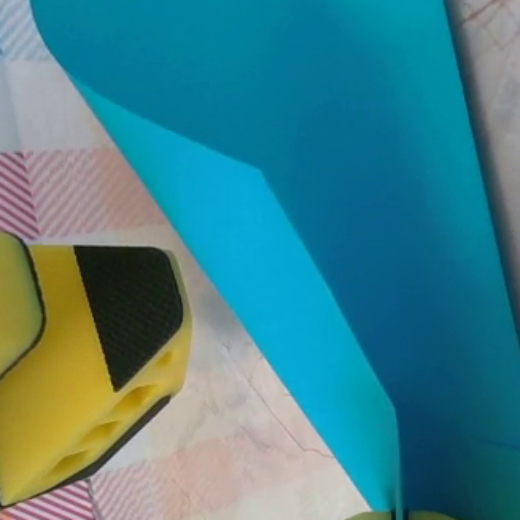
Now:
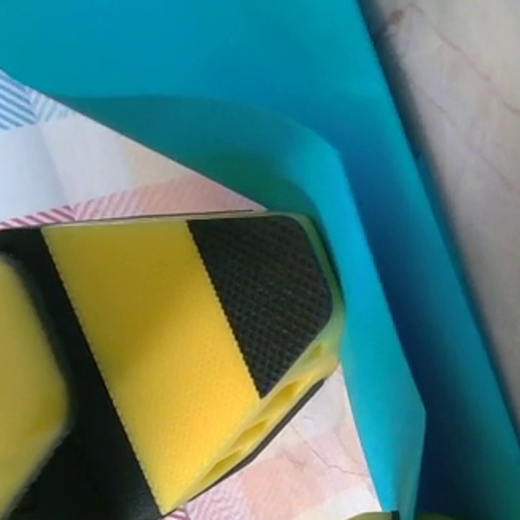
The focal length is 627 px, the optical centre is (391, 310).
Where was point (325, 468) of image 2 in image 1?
[299, 451]
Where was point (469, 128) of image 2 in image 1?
out of view
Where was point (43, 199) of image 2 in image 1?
out of view
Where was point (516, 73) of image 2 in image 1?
out of view
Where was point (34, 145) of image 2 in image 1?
out of view
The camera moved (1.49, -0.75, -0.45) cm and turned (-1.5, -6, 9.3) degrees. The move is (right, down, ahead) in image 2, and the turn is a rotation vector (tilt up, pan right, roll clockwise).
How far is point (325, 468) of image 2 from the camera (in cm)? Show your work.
In image 1: (299, 451)
Lens distortion: small
Corrected for the turn = (299, 451) rotated by (1.5, 6, -9.3) degrees = (388, 440)
Shift in x = 388 - 325 = 63 px
Pixels from centre = 388 - 391 = -3 px
Depth = (focal length × move right - pixels from centre × move ahead) / shift = (627 × 1.49 - (-3) × (-0.45)) / 63 = (934.23 - 1.35) / 63 = 932.88 / 63 = 14.8 cm
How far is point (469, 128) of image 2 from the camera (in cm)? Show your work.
In image 1: out of view, so can't triangulate
Depth ≈ 6.2 cm
